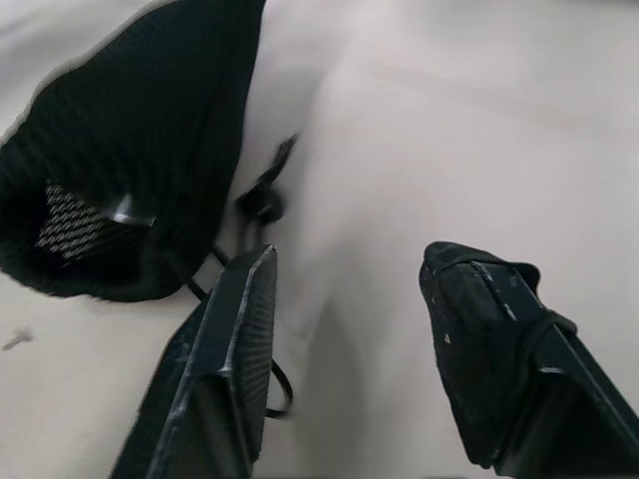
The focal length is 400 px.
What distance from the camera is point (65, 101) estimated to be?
0.372 feet

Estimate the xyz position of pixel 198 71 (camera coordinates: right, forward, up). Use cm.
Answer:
(-4.0, 13.5, 5.7)

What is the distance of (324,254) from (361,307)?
0.024m

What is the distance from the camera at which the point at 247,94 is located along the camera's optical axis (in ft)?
0.510

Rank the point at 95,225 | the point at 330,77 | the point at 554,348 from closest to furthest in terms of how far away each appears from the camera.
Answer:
1. the point at 554,348
2. the point at 95,225
3. the point at 330,77

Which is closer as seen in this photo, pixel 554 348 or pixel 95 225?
pixel 554 348

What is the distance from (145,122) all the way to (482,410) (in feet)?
0.365

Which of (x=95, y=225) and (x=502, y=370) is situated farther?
(x=95, y=225)

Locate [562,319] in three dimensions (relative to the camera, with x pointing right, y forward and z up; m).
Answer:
(0.041, 0.064, -0.013)

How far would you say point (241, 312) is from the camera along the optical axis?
0.067 metres

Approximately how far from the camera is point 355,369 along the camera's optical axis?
0.381 feet

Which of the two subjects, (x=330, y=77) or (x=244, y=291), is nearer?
(x=244, y=291)

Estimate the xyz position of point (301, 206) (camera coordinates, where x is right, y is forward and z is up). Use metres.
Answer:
(-0.006, 0.157, 0.013)

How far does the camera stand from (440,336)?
0.268 feet

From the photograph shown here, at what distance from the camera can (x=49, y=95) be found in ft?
0.377

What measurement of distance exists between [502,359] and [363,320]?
66 mm

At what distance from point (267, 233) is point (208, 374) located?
0.304 ft

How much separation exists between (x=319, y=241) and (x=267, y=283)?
0.200 feet

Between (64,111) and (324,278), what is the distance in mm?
93

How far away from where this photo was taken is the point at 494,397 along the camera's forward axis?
64 millimetres

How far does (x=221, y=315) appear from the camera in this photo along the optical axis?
66 mm

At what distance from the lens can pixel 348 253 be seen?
14.2 centimetres

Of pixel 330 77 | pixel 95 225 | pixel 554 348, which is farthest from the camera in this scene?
pixel 330 77
